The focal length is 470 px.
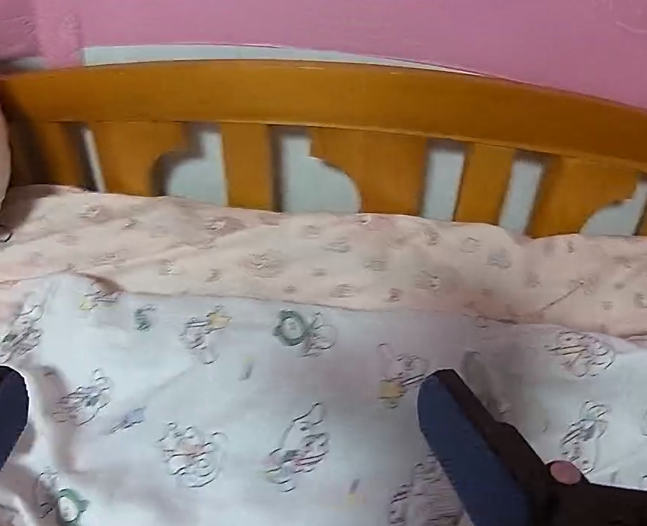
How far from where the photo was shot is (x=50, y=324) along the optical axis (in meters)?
0.35

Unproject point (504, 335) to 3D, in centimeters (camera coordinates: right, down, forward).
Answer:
(15.1, 5.9, 35.9)

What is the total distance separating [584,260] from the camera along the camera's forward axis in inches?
17.35

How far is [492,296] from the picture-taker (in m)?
0.42

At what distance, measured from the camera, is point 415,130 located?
43.2 centimetres

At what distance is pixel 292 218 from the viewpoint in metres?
0.46

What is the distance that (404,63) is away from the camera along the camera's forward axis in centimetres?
43.0

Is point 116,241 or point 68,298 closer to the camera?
point 68,298

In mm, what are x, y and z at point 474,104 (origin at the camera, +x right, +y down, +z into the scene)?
(148, -144, 407)

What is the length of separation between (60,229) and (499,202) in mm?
482

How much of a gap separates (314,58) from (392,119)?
101mm

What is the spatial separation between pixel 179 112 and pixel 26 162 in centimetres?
25.2

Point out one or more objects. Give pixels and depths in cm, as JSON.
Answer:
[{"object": "white cartoon-print pants", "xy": [298, 457], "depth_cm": 30.9}]

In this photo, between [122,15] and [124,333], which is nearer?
[124,333]

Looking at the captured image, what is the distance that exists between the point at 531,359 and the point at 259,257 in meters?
0.26

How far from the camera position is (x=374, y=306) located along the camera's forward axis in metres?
0.41

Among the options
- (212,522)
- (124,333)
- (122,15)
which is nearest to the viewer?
(212,522)

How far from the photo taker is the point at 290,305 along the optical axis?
0.38 meters
